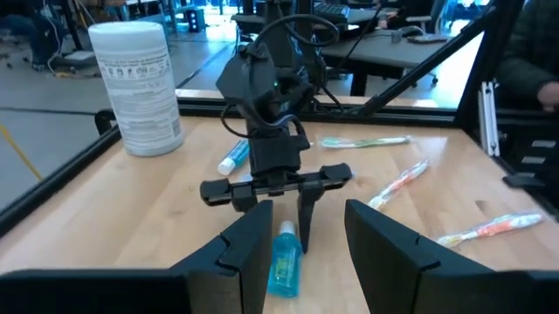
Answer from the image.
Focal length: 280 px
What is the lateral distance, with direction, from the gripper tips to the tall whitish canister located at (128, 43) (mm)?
left by 234 mm
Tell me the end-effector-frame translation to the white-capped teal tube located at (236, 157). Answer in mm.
left by 88 mm, then down by 103 mm, then forward by 352 mm
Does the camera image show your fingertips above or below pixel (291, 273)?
above
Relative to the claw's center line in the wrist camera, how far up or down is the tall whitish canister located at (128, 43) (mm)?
up by 76 mm
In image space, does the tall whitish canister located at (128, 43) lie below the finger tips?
no
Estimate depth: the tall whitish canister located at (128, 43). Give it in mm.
409 mm
